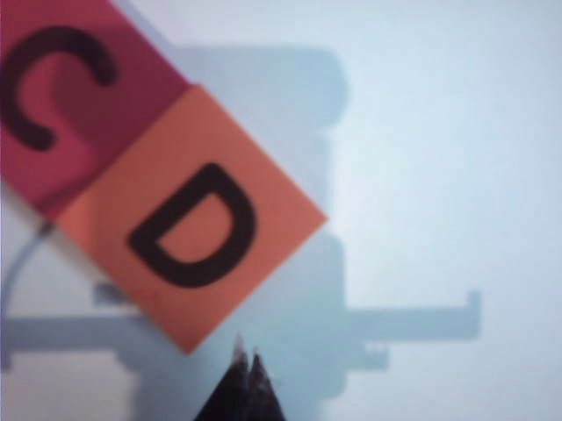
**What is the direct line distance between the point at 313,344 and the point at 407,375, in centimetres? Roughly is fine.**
about 4cm

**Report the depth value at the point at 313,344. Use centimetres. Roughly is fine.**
about 16cm

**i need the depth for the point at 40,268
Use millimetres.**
about 152mm

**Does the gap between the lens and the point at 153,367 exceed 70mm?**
yes

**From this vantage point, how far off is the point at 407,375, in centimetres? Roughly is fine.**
about 16cm

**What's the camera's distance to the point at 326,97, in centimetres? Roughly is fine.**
about 15cm

